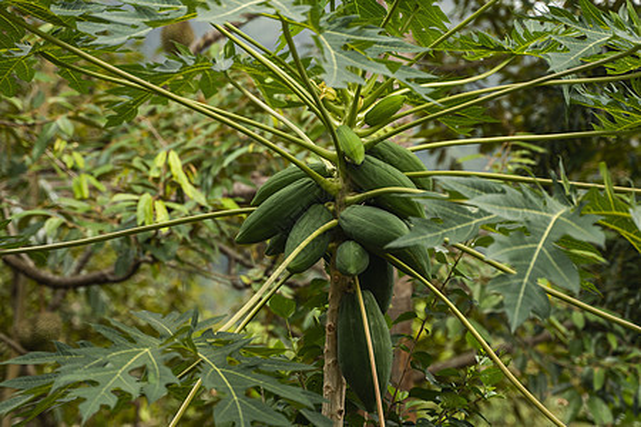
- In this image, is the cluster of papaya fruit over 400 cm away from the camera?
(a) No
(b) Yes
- (a)
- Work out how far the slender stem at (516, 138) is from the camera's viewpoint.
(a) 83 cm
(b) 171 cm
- (b)
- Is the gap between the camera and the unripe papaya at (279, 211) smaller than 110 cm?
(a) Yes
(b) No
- (b)
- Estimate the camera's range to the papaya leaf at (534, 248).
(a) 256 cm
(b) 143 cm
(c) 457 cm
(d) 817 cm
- (b)
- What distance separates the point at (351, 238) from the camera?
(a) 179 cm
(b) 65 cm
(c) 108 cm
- (a)
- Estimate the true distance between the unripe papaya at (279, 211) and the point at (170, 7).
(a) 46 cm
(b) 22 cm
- (a)
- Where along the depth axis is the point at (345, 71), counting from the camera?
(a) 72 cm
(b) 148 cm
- (b)
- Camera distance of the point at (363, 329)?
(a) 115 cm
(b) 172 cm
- (b)
